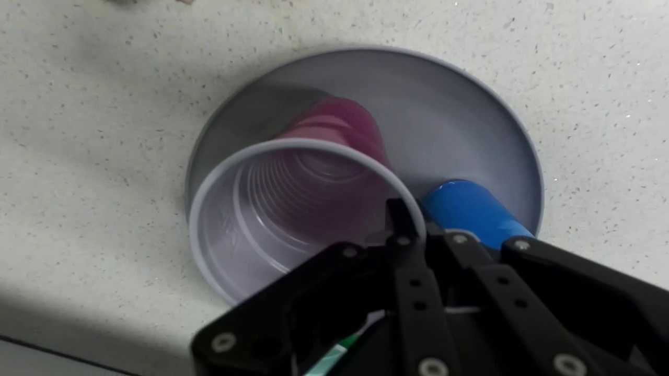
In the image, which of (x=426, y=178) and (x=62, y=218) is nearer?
(x=426, y=178)

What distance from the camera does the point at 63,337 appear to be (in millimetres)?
395

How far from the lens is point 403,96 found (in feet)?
0.83

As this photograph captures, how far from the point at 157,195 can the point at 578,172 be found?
32.1cm

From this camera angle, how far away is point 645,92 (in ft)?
0.81

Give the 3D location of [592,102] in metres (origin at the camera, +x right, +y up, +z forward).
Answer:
(0.168, 0.054, 0.252)

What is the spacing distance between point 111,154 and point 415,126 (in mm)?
228

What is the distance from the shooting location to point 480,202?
0.25 meters

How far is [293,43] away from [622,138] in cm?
23.3

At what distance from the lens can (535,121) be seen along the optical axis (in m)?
0.26

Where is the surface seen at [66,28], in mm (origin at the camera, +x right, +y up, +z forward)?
(-176, 100, 247)

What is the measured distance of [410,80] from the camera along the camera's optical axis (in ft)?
0.80

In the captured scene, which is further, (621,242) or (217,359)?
(621,242)

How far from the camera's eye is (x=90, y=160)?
0.29m

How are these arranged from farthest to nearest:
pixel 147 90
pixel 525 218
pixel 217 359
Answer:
pixel 525 218 > pixel 147 90 > pixel 217 359

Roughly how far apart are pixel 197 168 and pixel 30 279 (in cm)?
22.7

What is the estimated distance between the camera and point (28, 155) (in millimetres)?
294
